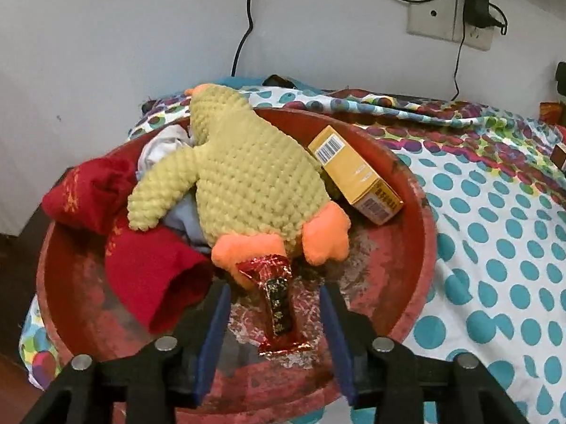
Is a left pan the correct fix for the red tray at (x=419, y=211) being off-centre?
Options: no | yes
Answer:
no
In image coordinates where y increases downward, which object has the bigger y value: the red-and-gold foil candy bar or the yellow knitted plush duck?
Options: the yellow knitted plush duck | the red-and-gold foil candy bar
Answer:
the red-and-gold foil candy bar
